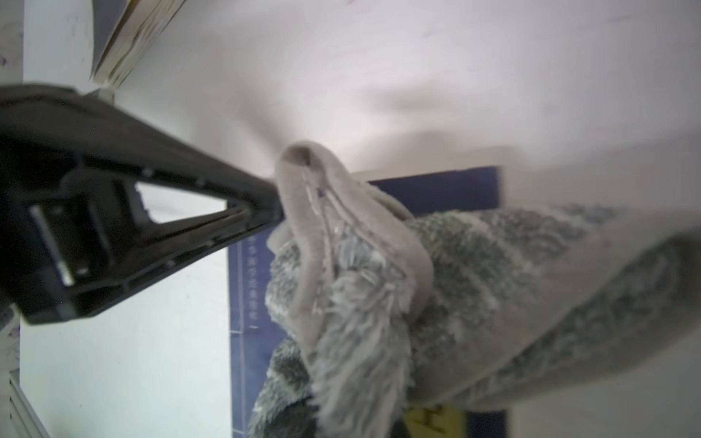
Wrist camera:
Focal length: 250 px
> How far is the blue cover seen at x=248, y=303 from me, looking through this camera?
125 millimeters
